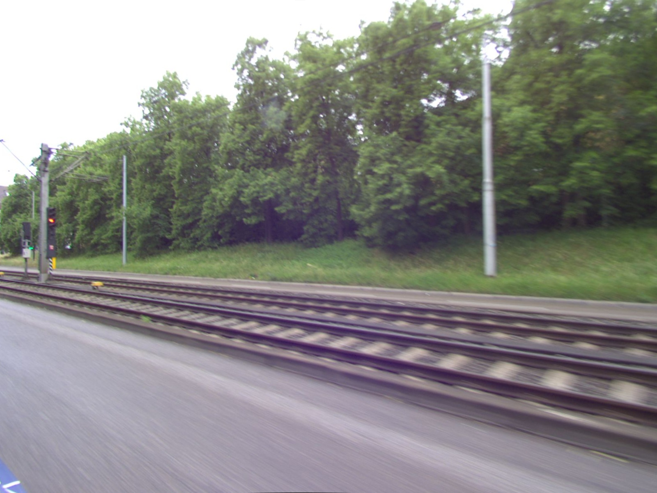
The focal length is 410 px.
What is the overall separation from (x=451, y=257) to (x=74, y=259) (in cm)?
4836

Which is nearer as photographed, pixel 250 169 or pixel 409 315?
pixel 409 315

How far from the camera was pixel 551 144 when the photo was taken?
1917cm

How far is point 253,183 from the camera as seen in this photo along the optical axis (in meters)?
29.3

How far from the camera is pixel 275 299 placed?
44.3 ft

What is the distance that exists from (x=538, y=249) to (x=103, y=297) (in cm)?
1843

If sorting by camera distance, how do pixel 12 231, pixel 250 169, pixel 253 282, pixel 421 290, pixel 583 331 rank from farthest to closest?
pixel 12 231
pixel 250 169
pixel 253 282
pixel 421 290
pixel 583 331

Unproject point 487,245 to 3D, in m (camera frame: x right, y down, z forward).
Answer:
(6.98, -0.02, 18.61)

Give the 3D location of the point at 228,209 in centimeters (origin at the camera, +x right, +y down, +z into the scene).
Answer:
(-766, -273, 3075)

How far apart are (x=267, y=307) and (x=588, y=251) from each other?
14.5 m

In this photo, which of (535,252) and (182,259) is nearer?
(535,252)

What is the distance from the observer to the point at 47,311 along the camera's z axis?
10.3 metres

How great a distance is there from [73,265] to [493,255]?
4580cm

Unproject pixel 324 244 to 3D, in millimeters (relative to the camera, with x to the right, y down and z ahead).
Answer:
(-303, -163, 28251)

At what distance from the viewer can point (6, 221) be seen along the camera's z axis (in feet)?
232

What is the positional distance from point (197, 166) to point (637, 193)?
32.5 meters

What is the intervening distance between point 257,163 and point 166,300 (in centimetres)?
1968

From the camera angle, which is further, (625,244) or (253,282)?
(253,282)

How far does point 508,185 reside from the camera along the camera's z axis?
1972 centimetres

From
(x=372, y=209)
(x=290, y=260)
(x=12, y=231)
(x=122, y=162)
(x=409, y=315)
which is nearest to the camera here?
(x=409, y=315)

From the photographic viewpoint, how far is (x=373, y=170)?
22.6m

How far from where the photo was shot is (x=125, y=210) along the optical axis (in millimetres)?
38273

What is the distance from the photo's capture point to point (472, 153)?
2104 centimetres
